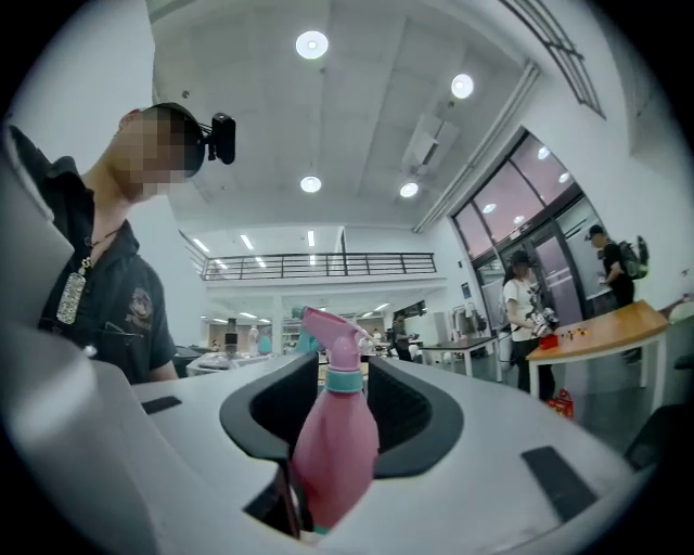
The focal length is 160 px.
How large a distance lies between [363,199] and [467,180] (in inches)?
106.15

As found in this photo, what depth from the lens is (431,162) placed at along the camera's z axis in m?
3.048

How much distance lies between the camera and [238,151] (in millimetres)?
2593

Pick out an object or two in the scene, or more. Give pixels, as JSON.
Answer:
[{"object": "teal collar", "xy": [344, 379]}, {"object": "bottle", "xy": [331, 450]}]

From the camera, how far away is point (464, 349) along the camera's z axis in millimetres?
1674

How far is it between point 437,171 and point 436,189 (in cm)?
46.5

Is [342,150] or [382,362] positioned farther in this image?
[342,150]

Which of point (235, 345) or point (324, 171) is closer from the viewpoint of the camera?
point (235, 345)

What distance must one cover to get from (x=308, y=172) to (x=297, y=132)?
933 mm

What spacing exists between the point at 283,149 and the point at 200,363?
3777 millimetres

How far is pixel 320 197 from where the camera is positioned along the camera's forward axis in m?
4.051

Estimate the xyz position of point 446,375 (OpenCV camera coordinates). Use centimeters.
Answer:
(5.0, 4.9, 6.4)

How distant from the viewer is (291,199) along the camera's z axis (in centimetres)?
391.1

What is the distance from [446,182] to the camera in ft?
11.183

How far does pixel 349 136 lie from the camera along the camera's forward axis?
2722 mm

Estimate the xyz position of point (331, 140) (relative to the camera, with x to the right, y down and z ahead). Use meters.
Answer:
(-0.230, -2.727, 2.770)

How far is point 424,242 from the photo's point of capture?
4881 mm

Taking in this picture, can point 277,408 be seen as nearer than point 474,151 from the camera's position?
Yes
